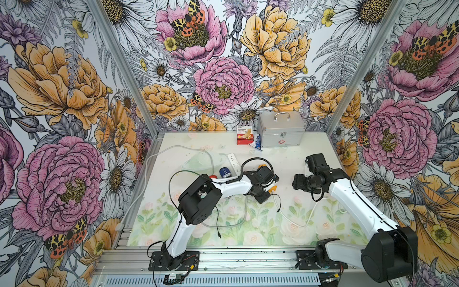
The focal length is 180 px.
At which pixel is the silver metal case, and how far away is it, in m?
(284, 128), 1.049 m
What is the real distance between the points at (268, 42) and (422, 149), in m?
0.744
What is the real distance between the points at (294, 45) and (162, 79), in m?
0.693
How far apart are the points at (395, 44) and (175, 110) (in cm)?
113.0
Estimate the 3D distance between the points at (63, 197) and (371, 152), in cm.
127.8
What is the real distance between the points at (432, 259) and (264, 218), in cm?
59.4
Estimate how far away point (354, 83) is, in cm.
97.2
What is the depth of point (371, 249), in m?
0.426
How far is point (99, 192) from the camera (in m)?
0.758
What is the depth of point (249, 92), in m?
1.043
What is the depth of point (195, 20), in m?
0.780
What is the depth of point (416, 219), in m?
0.677
